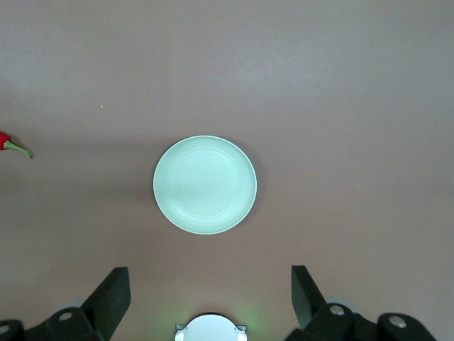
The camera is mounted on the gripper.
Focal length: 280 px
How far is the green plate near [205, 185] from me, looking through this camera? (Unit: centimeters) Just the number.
61.2
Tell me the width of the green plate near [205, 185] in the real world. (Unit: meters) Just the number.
0.227
